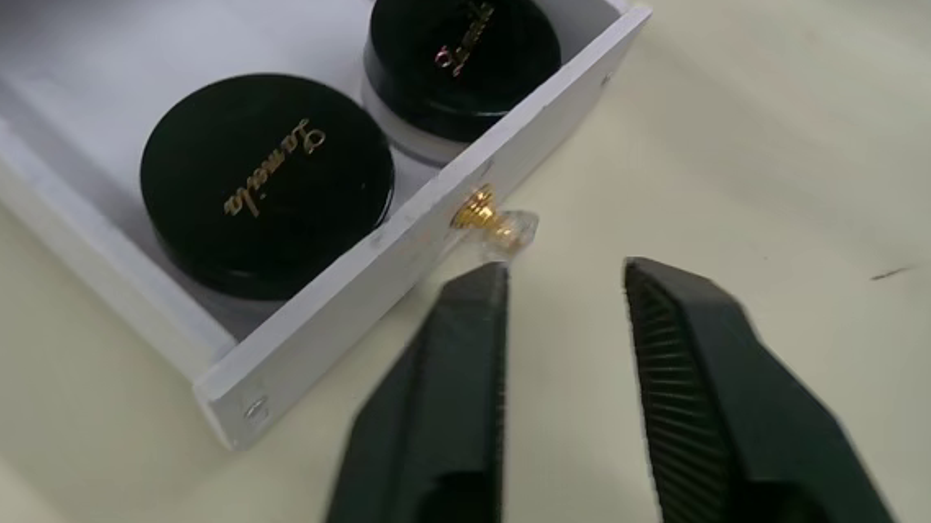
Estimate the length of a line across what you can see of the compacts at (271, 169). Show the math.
Actual span ≈ 5.2 cm
Opposite edges: (170, 252), (354, 102)
Apparent span = √((354 − 170)² + (252 − 102)²) = 237 px
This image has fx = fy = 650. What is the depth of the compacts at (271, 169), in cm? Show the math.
Depth = focal length × actual span / apparent span = 650 × 5.2 / 237 = 14.3 cm
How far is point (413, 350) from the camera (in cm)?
7.4
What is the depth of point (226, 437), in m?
0.12
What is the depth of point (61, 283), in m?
0.15
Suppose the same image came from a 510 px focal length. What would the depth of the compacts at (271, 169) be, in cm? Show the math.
Depth = focal length × actual span / apparent span = 510 × 5.2 / 237 = 11.2 cm
